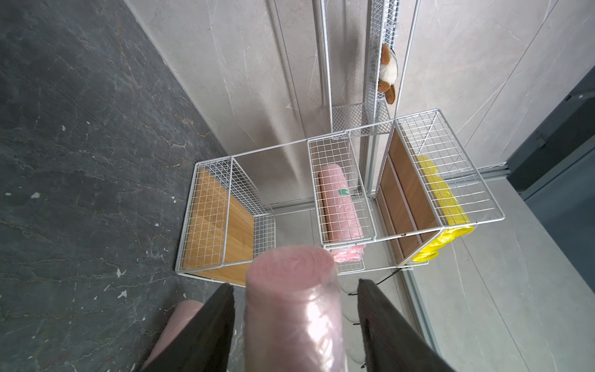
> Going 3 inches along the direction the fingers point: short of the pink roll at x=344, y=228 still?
Yes.
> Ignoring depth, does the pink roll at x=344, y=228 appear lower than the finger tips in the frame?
No.
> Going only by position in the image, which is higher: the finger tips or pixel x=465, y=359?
The finger tips.
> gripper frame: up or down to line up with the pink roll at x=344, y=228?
Down.
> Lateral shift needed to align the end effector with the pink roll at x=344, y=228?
Right by 7.2 centimeters.
